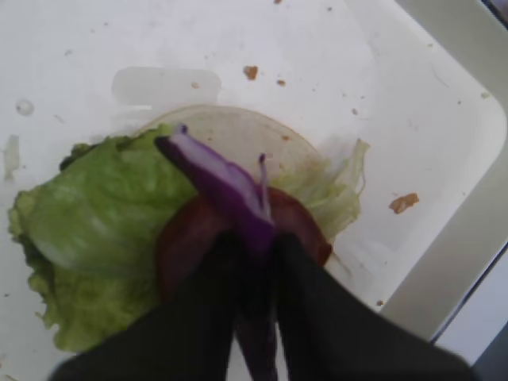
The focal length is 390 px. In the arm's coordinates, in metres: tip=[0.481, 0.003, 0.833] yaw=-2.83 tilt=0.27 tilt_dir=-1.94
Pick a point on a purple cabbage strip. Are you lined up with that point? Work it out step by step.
Purple cabbage strip: pixel (226, 182)
Spot straight below the gripper: (258, 261)
Offset right in the image ≈ -0.009 m
Offset up in the image ≈ 0.026 m
Image right, in the arm's axes = (cos(yaw), sin(yaw)) = (cos(-2.83), sin(-2.83)) = (-0.952, -0.307)
Image up, in the arm's axes = (-sin(yaw), cos(yaw)) = (0.307, -0.952)
Move = offset right × image right + offset up × image up = -0.009 × (-0.952, -0.307) + 0.026 × (0.307, -0.952) = (0.017, -0.022) m
Target = tip + move = (0.481, 0.003) + (0.017, -0.022) = (0.498, -0.019) m
Distance to move = √(0.017² + (-0.022)²) = 0.028 m
Lined up (within 0.02 m)? 0.028 ≥ 0.02, so no
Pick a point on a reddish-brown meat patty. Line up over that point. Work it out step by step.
Reddish-brown meat patty: pixel (186, 238)
Spot straight below the gripper: (258, 261)
Offset right in the image ≈ -0.022 m
Offset up in the image ≈ 0.008 m
Image right, in the arm's axes = (cos(yaw), sin(yaw)) = (cos(-2.83), sin(-2.83)) = (-0.952, -0.307)
Image up, in the arm's axes = (-sin(yaw), cos(yaw)) = (0.307, -0.952)
Move = offset right × image right + offset up × image up = -0.022 × (-0.952, -0.307) + 0.008 × (0.307, -0.952) = (0.023, -0.001) m
Target = tip + move = (0.481, 0.003) + (0.023, -0.001) = (0.504, 0.002) m
Distance to move = √(0.023² + (-0.001)²) = 0.023 m
Already lined up (within 0.02 m)? 0.023 ≥ 0.02, so no
